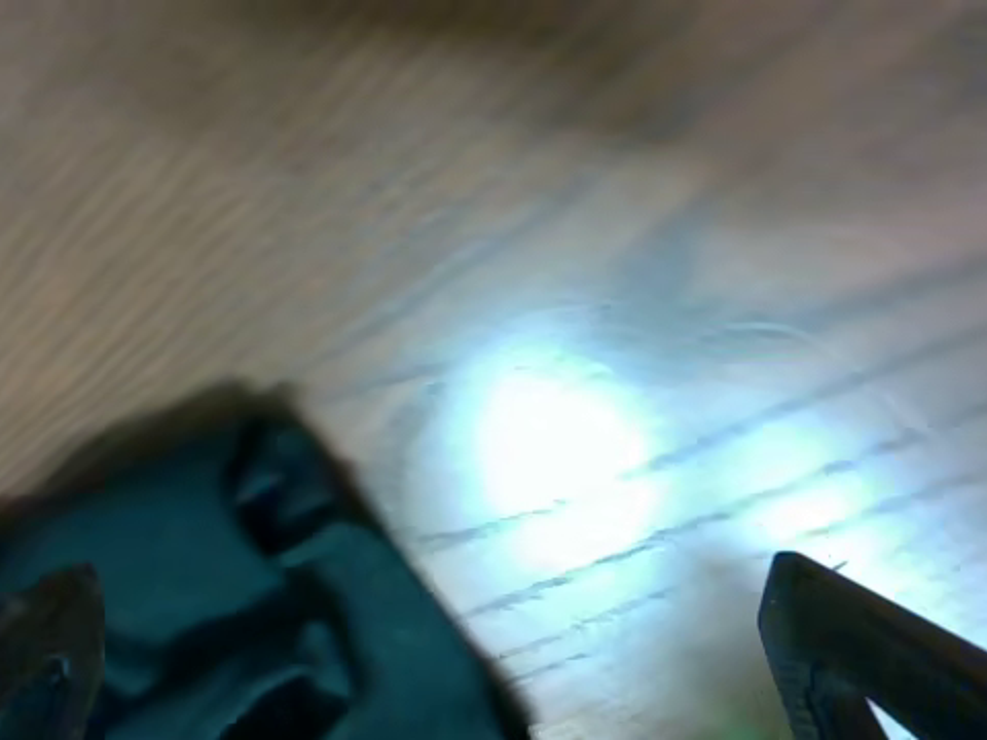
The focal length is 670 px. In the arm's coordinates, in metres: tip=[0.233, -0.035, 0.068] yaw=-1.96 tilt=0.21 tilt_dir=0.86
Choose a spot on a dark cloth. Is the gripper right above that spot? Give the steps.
Dark cloth: pixel (280, 636)
Where the gripper would land: (492, 391)
Offset right in the image ≈ -0.055 m
Offset up in the image ≈ -0.072 m
Image right, in the arm's axes = (cos(yaw), sin(yaw)) = (cos(-1.96), sin(-1.96)) = (-0.379, -0.925)
Image up, in the arm's axes = (-sin(yaw), cos(yaw)) = (0.925, -0.379)
Move = offset right × image right + offset up × image up = -0.055 × (-0.379, -0.925) + (-0.072) × (0.925, -0.379) = (-0.046, 0.078) m
Target = tip + move = (0.233, -0.035) + (-0.046, 0.078) = (0.187, 0.043) m
Length of the move = √((-0.046)² + 0.078²) = 0.091 m
Lined up (within 0.02 m)? 0.091 ≥ 0.02, so no
